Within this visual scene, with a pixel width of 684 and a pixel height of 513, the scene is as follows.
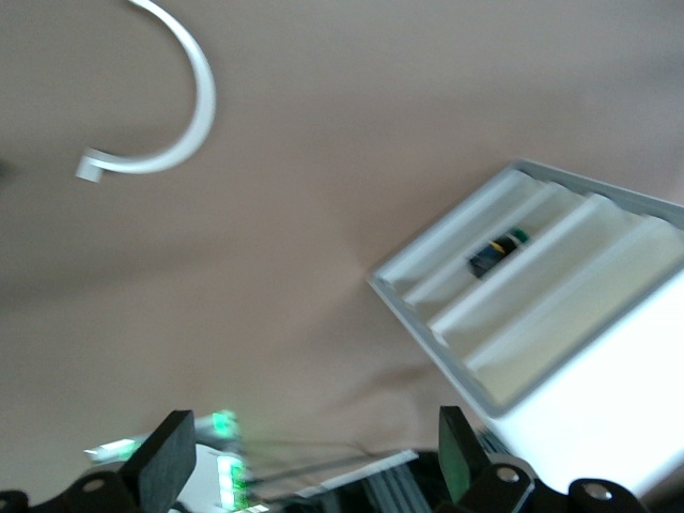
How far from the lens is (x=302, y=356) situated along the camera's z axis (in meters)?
0.630

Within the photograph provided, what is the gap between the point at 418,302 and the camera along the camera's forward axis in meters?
0.537

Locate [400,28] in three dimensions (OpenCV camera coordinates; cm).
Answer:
(6.2, -26.4, 46.6)

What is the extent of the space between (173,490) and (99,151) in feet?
1.294

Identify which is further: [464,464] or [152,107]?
[152,107]

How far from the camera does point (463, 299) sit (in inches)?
18.63

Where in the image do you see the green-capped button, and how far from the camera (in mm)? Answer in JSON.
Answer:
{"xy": [497, 252], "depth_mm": 518}

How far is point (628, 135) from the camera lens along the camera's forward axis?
0.654m

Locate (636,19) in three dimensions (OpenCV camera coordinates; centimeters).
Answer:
(39.9, -33.1, 56.4)

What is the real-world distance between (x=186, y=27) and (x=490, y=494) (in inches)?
17.88

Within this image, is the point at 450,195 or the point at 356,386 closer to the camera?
the point at 450,195

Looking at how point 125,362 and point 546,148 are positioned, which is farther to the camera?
point 546,148

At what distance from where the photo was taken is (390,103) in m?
0.501

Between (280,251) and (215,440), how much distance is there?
332 millimetres

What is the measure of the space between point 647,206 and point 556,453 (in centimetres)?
27.4

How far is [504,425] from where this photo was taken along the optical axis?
369 millimetres

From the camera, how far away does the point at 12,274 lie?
17.43 inches

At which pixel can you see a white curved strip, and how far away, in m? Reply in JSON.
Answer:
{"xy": [204, 112], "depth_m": 0.423}

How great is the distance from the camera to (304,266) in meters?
0.561
